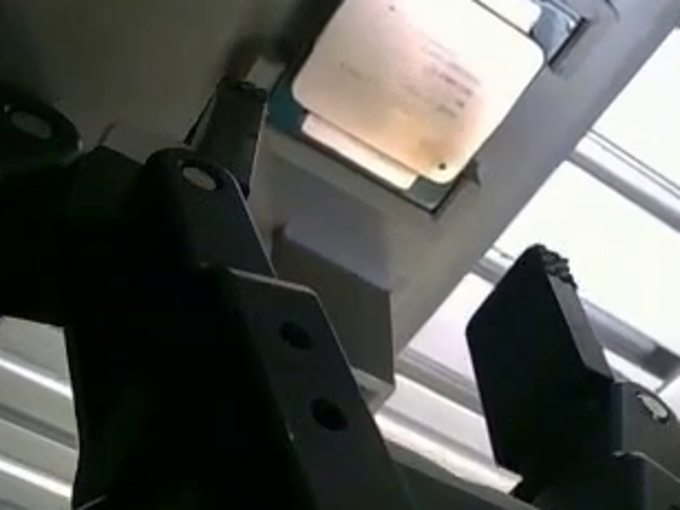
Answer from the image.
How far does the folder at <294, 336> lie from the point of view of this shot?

Not in frame

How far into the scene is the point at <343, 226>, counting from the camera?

Roughly 8.5 inches

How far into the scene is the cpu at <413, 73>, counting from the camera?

Roughly 7.0 inches

